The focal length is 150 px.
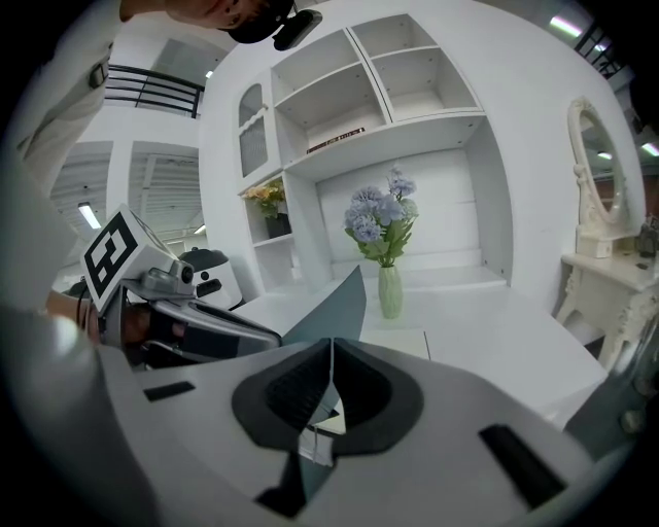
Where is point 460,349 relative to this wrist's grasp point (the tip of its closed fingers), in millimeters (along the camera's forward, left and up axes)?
(93, -226, -92)

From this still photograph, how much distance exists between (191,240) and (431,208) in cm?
683.5

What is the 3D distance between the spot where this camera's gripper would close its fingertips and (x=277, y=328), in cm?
35.2

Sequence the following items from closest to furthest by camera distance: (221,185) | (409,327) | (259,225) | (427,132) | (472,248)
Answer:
(409,327) → (427,132) → (472,248) → (259,225) → (221,185)

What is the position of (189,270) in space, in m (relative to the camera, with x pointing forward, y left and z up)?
(0.130, 0.149, -0.006)

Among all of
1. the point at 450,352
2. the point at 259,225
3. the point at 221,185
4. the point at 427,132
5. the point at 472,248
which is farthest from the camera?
the point at 221,185

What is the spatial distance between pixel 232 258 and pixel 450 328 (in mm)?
1507

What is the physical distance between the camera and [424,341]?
247 mm

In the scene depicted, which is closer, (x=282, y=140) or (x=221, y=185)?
(x=282, y=140)

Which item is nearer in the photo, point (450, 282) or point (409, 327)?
point (409, 327)

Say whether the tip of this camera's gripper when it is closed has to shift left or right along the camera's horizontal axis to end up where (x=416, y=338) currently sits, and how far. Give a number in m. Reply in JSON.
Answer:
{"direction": "right", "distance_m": 0.170}

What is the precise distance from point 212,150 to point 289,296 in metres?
1.652

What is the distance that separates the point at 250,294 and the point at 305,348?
1353 mm

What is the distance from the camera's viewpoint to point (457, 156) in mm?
452

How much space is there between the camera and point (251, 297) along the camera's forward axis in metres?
1.242

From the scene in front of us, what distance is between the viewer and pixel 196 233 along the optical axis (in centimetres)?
453.2

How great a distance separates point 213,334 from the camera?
0.290 ft

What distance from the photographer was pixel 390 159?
56.0 cm

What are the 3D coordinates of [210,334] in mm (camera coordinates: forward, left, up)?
(87, 85, -49)

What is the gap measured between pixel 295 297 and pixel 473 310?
59.5 cm

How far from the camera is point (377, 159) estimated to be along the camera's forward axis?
1.813 feet

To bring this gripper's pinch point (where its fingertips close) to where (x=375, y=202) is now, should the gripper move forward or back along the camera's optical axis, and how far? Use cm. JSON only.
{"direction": "forward", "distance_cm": 13.0}

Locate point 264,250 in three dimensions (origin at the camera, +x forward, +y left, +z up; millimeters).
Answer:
(742, 339, 68)

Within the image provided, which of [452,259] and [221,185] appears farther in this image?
[221,185]

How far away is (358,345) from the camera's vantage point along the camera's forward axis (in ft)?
0.299

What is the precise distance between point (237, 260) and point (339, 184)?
105.0 centimetres

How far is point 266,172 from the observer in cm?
54.2
